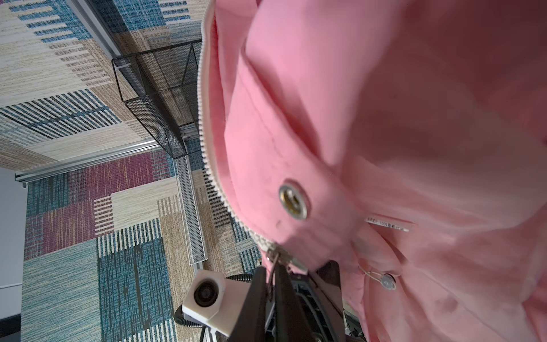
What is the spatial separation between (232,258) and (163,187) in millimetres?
386

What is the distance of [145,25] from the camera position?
462mm

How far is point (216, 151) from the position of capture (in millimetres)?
101

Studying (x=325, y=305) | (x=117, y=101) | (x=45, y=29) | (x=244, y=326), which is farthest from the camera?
(x=117, y=101)

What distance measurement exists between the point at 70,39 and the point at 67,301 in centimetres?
74.0

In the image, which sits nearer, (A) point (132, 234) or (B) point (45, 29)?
(B) point (45, 29)

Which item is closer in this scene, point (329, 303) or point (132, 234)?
point (329, 303)

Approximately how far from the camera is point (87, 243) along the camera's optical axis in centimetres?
69.0

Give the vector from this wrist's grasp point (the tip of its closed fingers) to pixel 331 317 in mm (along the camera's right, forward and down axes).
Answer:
(42, 35, 43)

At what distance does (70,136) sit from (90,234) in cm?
33.0

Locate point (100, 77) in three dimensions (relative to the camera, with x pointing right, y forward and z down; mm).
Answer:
(-459, 520, -231)

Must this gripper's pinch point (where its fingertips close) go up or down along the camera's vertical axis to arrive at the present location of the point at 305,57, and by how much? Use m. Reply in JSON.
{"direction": "up", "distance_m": 0.080}

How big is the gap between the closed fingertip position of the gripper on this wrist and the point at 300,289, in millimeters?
36

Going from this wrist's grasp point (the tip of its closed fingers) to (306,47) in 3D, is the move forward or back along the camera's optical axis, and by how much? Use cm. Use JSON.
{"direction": "back", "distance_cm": 4.1}

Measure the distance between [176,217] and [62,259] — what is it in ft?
1.25

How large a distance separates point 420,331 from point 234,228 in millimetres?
616

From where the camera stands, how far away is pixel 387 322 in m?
0.26

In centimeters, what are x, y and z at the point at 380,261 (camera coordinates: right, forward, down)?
(13.4, 23.4, 10.5)

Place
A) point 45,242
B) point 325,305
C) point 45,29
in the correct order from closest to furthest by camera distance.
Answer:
1. point 325,305
2. point 45,29
3. point 45,242

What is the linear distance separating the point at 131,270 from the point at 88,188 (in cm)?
35.2

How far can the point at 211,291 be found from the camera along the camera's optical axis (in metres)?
0.18

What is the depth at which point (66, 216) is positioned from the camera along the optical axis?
71.1 centimetres

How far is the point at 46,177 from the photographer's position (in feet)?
2.45

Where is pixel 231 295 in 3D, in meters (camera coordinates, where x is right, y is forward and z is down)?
(-0.037, 0.184, 0.113)

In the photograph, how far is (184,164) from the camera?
762 millimetres

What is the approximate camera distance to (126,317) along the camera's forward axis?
634 millimetres

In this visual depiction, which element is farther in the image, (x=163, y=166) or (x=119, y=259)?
(x=163, y=166)
